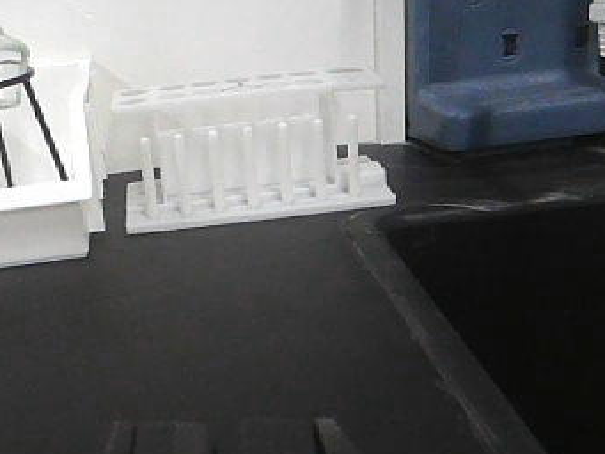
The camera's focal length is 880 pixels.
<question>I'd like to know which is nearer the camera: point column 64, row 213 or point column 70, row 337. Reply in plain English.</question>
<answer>Point column 70, row 337.</answer>
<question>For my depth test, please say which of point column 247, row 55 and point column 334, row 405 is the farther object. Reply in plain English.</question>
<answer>Point column 247, row 55 is deeper.</answer>
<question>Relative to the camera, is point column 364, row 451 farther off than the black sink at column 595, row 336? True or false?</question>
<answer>false</answer>
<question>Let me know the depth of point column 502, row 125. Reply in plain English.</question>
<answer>It's about 774 mm away.</answer>
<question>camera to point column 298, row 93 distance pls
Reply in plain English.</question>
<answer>Maybe 705 mm.</answer>
